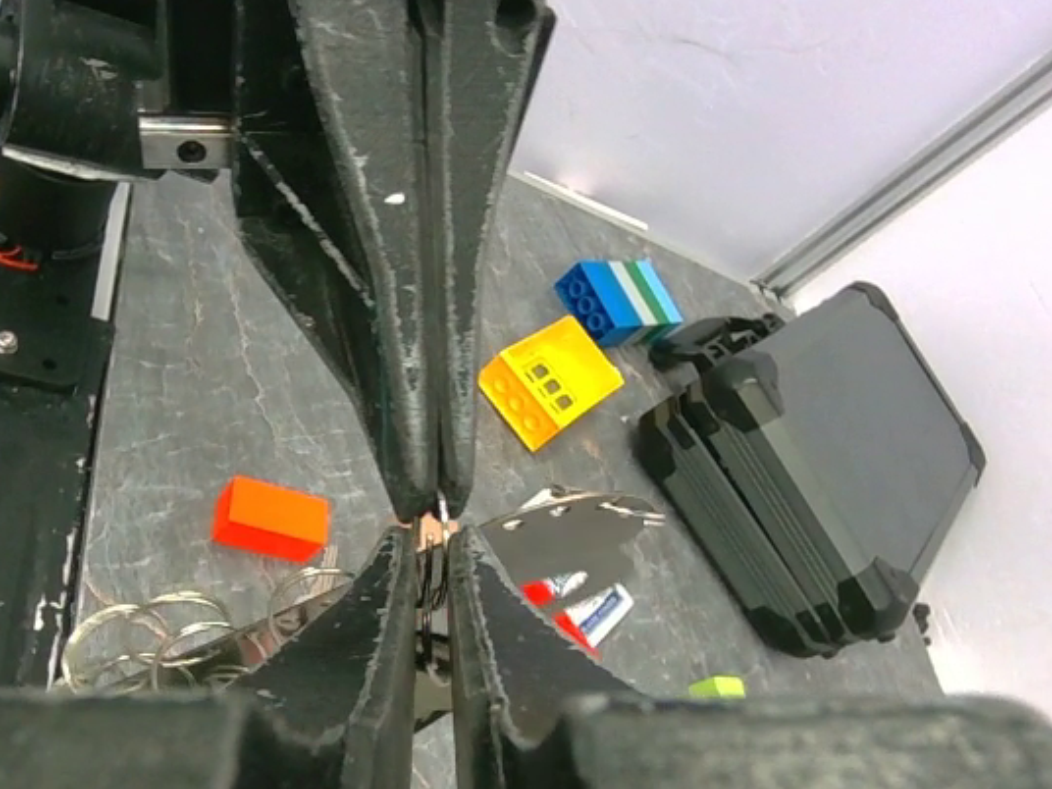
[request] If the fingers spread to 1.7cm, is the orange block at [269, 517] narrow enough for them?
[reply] No.
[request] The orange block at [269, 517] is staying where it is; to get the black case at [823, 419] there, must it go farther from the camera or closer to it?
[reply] Closer.
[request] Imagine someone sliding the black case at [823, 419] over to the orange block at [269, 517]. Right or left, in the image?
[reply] Left.
